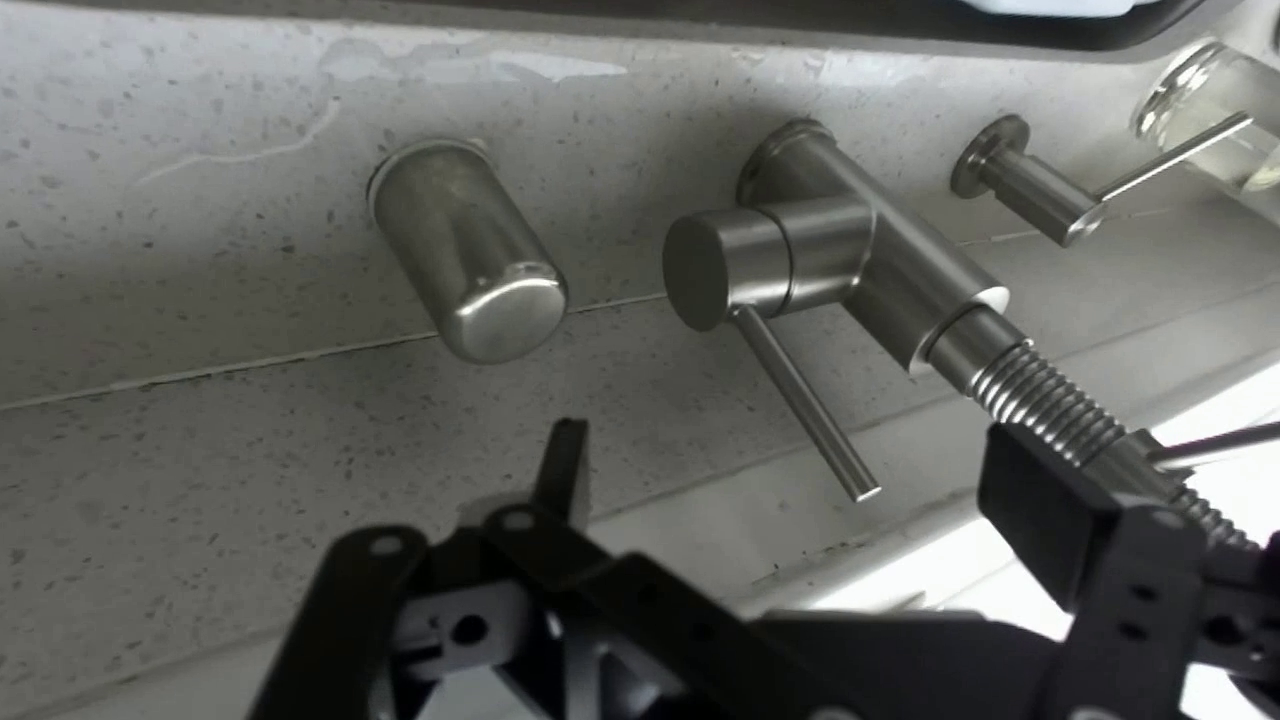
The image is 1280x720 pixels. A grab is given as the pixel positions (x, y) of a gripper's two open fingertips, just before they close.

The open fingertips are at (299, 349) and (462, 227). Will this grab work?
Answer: No

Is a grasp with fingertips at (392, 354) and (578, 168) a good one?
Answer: Yes

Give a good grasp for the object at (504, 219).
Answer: [[385, 307], [557, 207]]

